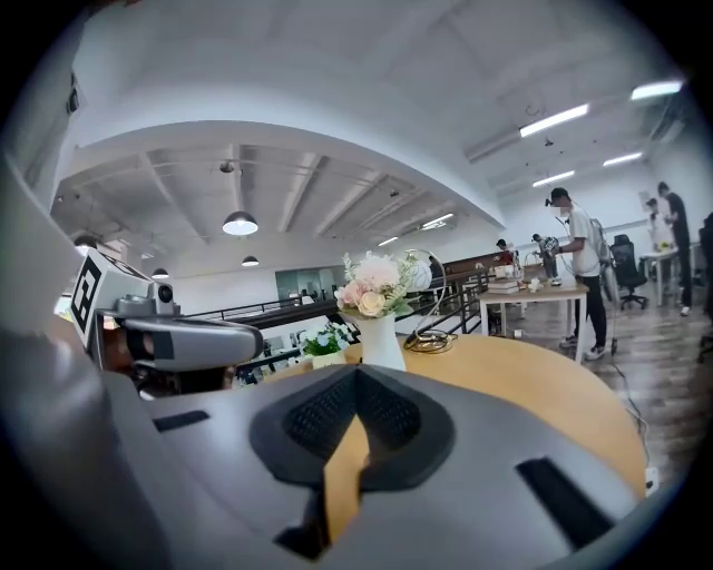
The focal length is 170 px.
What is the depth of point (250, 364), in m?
0.65
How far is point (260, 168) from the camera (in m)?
2.51
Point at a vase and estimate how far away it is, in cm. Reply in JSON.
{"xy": [380, 345], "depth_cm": 27.2}
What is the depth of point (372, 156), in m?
1.18
